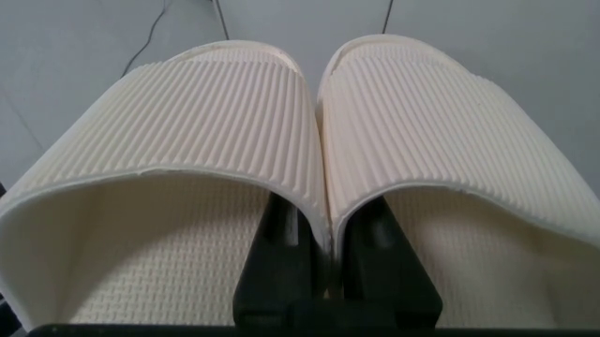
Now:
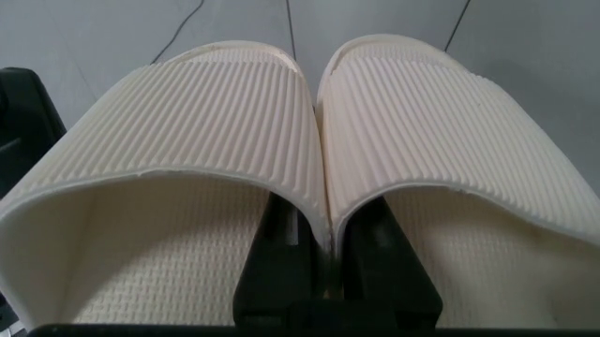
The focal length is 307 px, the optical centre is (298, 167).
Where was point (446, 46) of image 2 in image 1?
hidden
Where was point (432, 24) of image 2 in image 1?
hidden
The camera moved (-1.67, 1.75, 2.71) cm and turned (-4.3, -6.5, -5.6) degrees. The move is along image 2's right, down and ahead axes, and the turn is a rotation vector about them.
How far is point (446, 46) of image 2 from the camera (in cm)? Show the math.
Match in image 1: hidden, so can't triangulate
Depth by eye ≈ 27.0 cm
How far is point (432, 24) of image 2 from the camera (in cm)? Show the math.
Match in image 1: hidden, so can't triangulate
Depth by eye ≈ 27.0 cm
